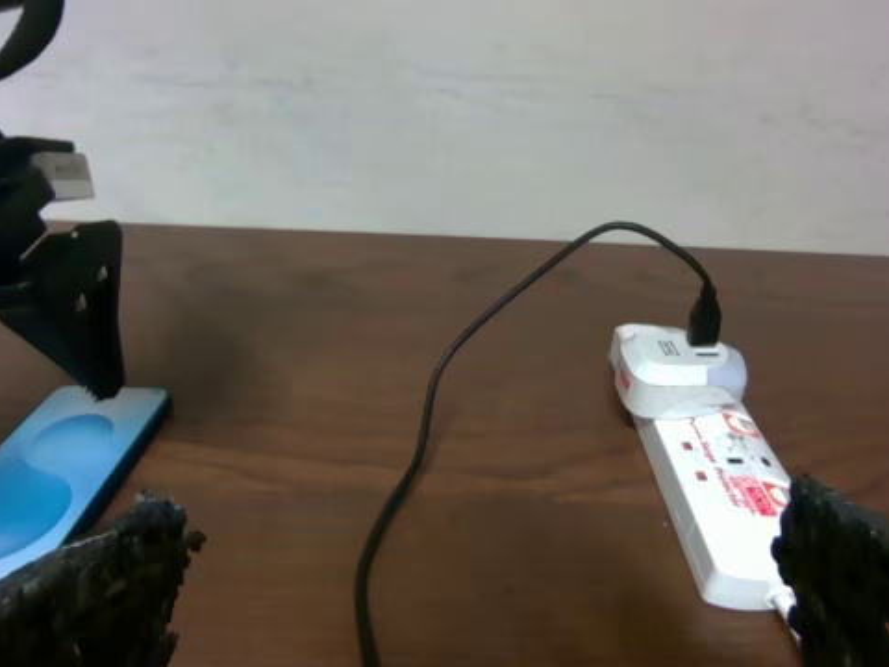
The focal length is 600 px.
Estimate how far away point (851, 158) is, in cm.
56.4
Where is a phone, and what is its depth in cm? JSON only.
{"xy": [32, 497], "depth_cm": 29.3}
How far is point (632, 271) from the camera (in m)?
0.560
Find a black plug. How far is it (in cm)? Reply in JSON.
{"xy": [706, 312], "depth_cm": 33.3}
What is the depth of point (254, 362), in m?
0.414
